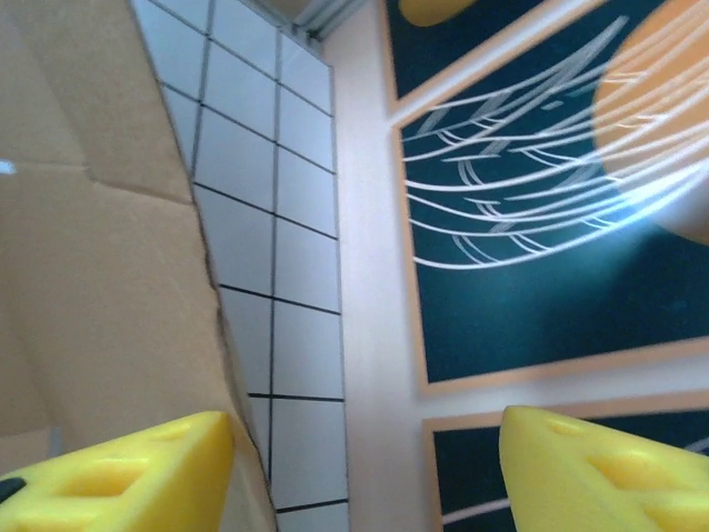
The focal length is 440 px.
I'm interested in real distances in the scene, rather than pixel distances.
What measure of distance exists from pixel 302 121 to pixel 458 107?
0.21 m

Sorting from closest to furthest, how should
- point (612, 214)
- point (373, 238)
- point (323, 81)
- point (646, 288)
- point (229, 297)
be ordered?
point (646, 288), point (612, 214), point (229, 297), point (373, 238), point (323, 81)

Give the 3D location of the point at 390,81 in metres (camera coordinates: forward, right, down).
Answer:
(0.577, 0.047, -0.242)

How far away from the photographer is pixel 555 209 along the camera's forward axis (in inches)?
14.88

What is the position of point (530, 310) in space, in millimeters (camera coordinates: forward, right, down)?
(370, 149, 38)

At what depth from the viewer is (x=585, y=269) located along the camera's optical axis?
34.8 centimetres

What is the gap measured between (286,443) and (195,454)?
1.208 ft

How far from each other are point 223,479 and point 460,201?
15.81 inches

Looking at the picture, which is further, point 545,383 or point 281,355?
point 281,355

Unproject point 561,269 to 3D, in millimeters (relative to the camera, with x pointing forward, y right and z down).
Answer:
(361, 171, 3)

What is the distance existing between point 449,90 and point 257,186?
0.800ft

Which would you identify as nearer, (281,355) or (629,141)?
(629,141)

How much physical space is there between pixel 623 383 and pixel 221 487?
31.3 cm

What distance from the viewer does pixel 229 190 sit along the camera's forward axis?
461 millimetres

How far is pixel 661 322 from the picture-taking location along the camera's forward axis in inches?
11.92

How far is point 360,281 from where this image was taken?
52.0 cm

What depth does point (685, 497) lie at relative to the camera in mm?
57

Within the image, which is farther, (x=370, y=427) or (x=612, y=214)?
(x=370, y=427)

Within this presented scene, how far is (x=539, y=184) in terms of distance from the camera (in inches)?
15.50

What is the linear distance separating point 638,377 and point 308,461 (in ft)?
0.97

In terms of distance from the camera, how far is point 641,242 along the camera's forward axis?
32.5cm

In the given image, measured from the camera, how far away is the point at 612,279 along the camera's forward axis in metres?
0.33

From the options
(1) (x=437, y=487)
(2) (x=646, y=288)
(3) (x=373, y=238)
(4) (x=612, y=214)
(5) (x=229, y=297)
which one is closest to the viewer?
(2) (x=646, y=288)
